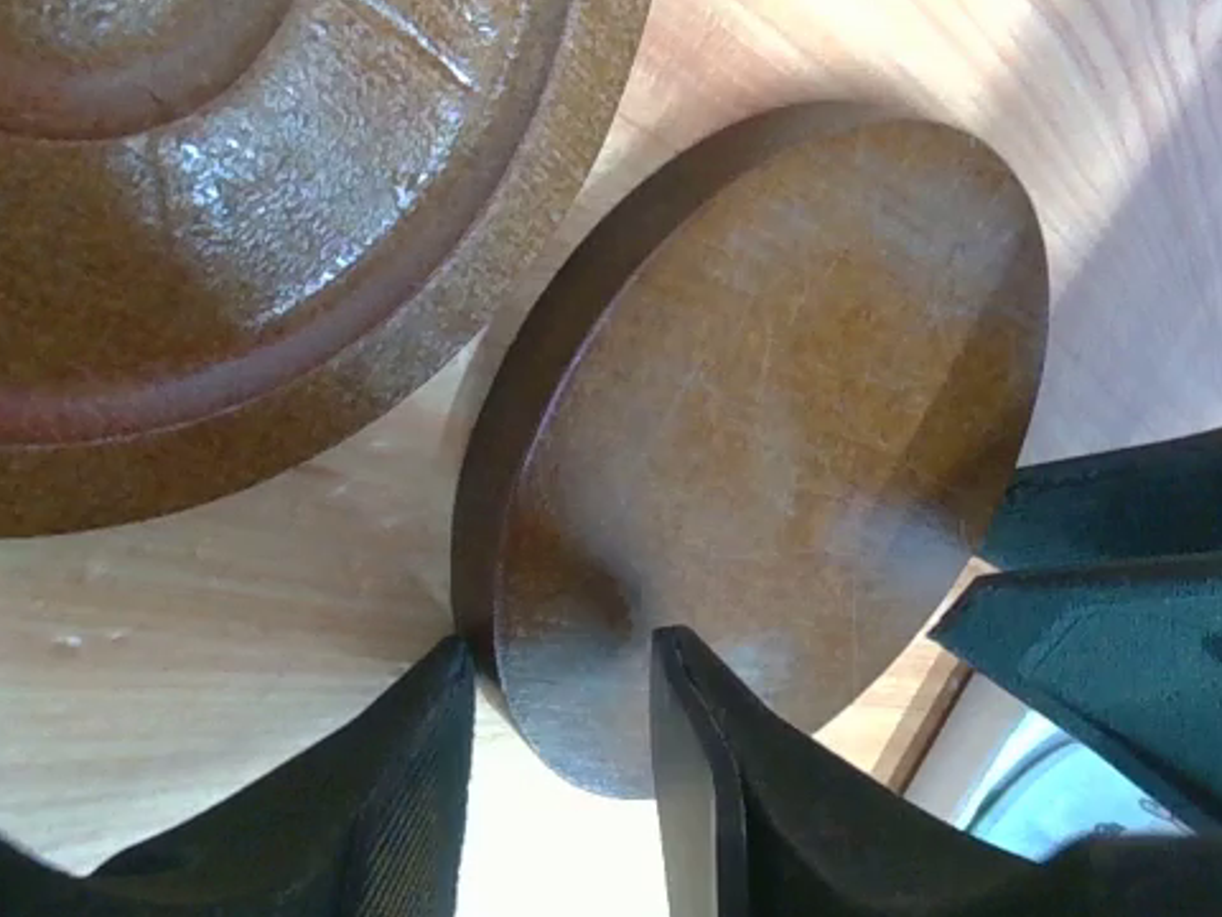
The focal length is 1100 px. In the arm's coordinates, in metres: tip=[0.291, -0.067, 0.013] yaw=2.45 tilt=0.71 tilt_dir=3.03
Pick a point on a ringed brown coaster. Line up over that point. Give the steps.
Ringed brown coaster: at (752, 426)
Going straight down, the gripper lands at: (554, 632)
Gap right in the image ≈ 0.029 m
Gap up in the image ≈ 0.025 m
Image right, in the arm's axes = (cos(yaw), sin(yaw)) = (cos(2.45), sin(2.45)) = (-0.770, 0.638)
Image up, in the arm's axes = (-sin(yaw), cos(yaw)) = (-0.638, -0.770)
Move = gap right * image right + gap up * image up = 0.029 * (-0.770, 0.638) + 0.025 * (-0.638, -0.770) = (-0.038, -0.001) m
Goal = tip + move = (0.291, -0.067) + (-0.038, -0.001) = (0.253, -0.068) m
Distance to move = sqrt((-0.038)^2 + (-0.001)^2) = 0.038 m
Lined up before moving (within 0.02 m)? 0.038 >= 0.02, so no
